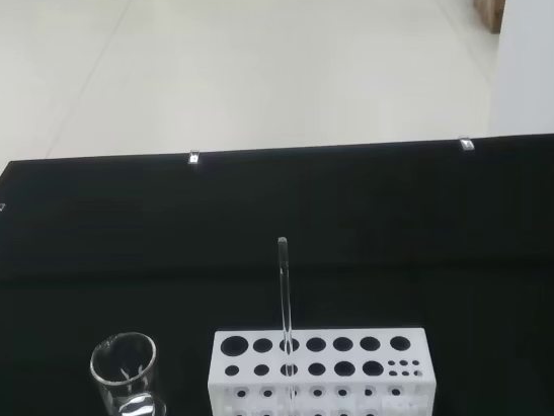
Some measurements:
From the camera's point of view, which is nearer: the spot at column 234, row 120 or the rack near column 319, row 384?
rack near column 319, row 384
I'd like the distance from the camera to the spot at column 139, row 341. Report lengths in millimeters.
670
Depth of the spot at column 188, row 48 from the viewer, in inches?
135
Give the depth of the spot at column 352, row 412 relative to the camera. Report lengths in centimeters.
64
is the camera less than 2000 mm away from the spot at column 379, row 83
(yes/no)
no
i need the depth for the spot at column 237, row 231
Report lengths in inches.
38
